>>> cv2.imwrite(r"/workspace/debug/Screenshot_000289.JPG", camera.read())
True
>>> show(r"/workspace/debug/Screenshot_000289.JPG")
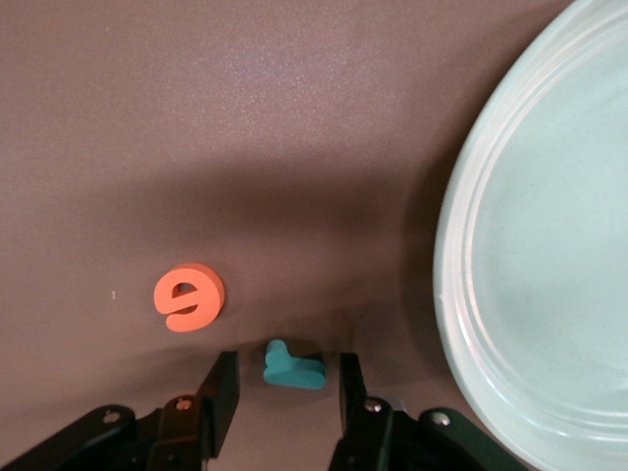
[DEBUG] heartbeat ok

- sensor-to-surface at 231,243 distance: 0.148m
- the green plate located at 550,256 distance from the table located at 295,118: 0.113m
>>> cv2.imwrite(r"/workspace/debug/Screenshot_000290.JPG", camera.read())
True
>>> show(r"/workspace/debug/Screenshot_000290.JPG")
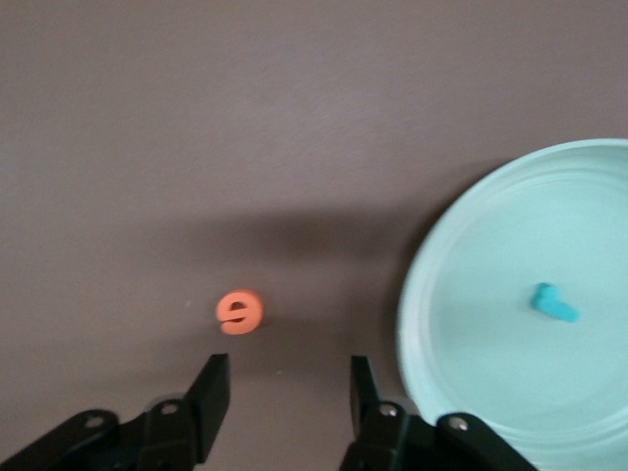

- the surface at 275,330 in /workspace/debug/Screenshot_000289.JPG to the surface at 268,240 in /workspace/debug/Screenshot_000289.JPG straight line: 0.038m
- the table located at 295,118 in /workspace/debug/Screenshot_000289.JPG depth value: 0.137m
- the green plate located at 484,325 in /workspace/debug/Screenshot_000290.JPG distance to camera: 0.227m
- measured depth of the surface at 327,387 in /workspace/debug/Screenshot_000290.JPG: 0.237m
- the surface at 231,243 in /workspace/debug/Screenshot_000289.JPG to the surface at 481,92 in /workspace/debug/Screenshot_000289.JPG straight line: 0.108m
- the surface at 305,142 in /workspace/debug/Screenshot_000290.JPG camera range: 0.216m
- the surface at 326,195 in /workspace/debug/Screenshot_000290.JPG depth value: 0.220m
